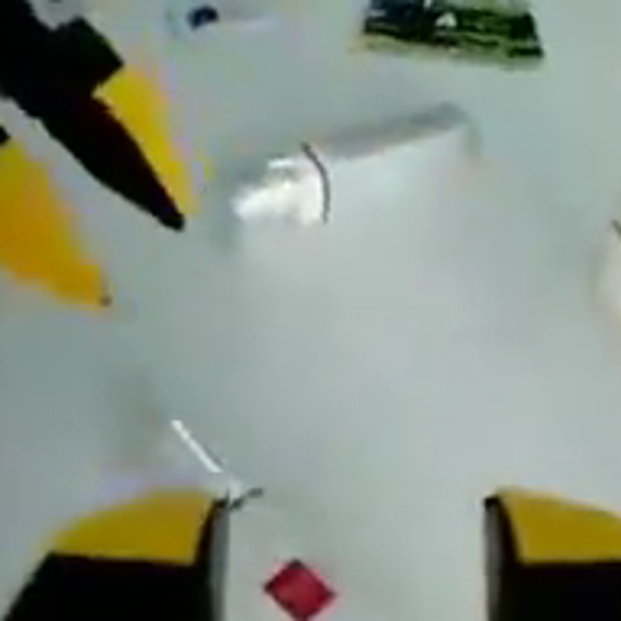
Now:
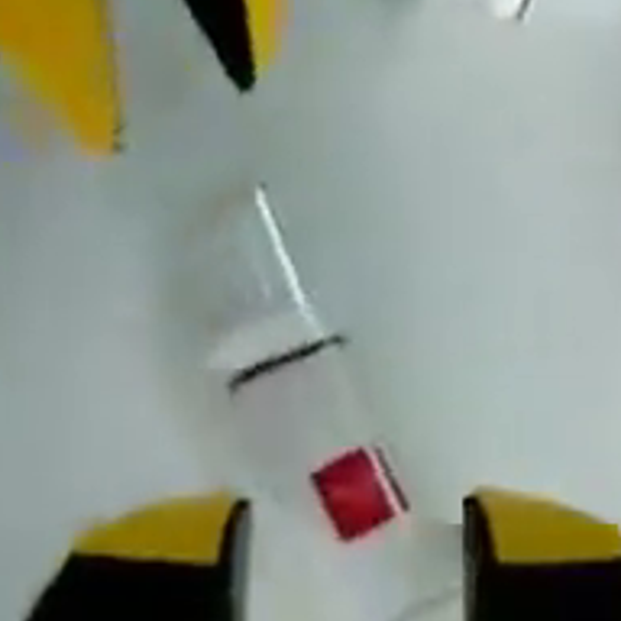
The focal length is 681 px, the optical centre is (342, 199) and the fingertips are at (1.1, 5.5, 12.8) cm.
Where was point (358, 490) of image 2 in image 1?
[302, 587]
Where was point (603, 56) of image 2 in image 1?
[408, 218]
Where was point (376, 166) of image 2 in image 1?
[249, 371]
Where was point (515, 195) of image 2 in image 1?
[364, 354]
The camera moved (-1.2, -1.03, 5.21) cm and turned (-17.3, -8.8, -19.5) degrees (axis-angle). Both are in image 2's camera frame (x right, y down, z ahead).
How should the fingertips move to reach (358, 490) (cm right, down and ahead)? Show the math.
Match in image 1: (302, 587)
Lens distortion: too large to triangulate
Depth by eye ~ 11.9 cm
Right of the camera ~ 0.3 cm
Down from the camera ~ 5.4 cm
From the fingertips = (right, down, depth) - fingertips = (0.3, 5.4, 11.9) - (1.1, 5.5, 12.8) = (-0.8, -0.1, -0.9) cm
Between the fingers? yes
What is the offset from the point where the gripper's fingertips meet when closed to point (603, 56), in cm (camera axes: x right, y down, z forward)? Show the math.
Match in image 1: (408, 218)
Lens distortion: too large to triangulate
Depth by eye ~ 23.3 cm
Right of the camera ~ 9.5 cm
Down from the camera ~ -5.3 cm
From the fingertips = (right, down, depth) - fingertips = (9.5, -5.3, 23.3) - (1.1, 5.5, 12.8) = (8.4, -10.8, 10.5) cm
Between the fingers? no
